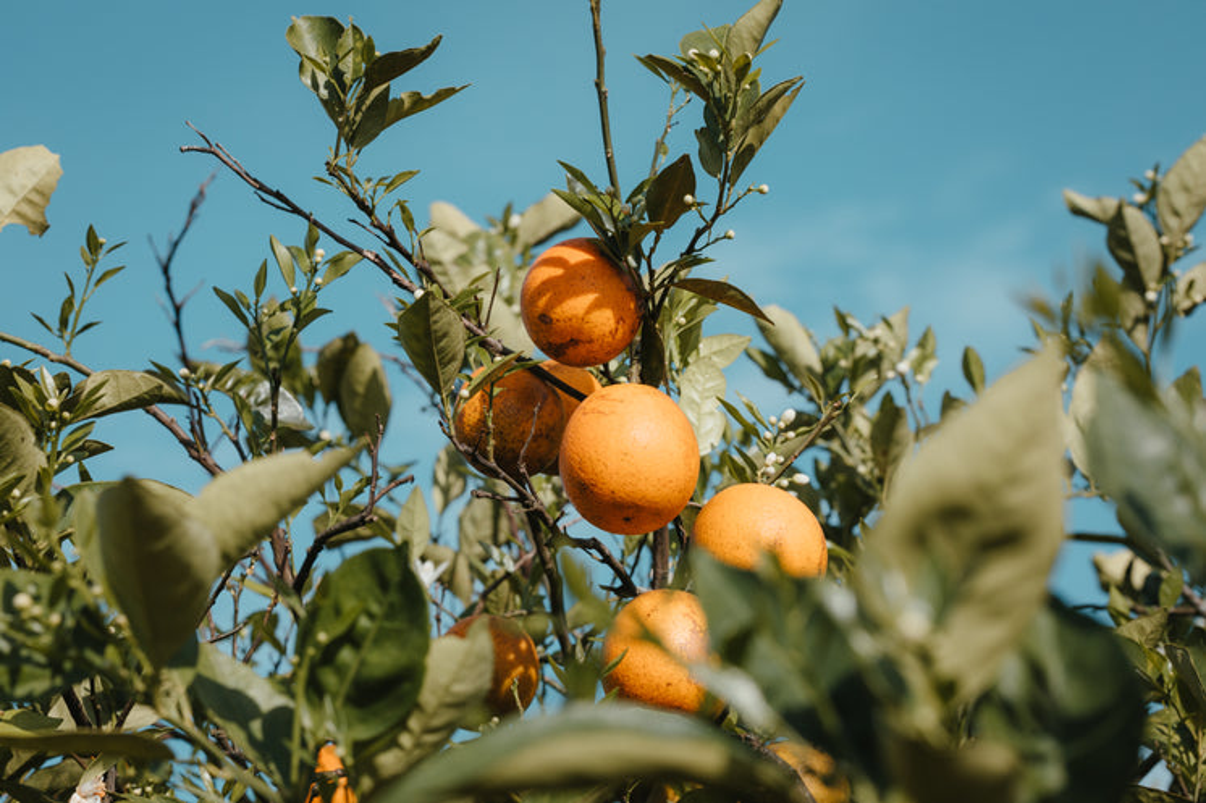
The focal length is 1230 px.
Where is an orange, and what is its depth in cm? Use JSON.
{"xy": [629, 459], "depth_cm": 62.0}
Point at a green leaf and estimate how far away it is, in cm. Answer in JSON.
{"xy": [974, 527], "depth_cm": 34.0}
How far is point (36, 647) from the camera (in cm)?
42.2
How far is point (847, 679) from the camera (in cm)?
35.5
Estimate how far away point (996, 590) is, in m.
0.340
